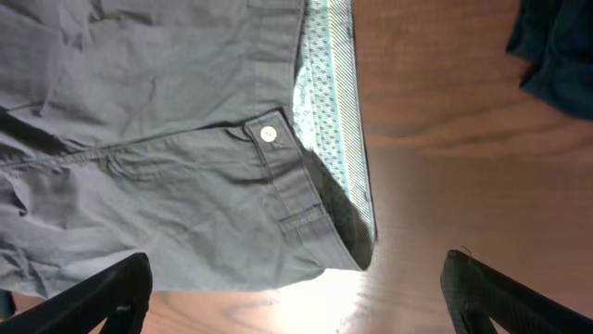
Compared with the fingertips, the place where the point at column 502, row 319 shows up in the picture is lower.
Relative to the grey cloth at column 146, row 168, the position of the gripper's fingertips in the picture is lower.
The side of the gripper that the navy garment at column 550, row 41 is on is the right.
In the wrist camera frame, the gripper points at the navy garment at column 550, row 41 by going up.
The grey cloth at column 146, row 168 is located 32.0 centimeters from the end effector's fingertips.
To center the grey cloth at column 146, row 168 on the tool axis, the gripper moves 17.8 centimeters left and 8.1 centimeters down.
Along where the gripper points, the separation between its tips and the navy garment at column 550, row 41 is 15.4 centimeters.
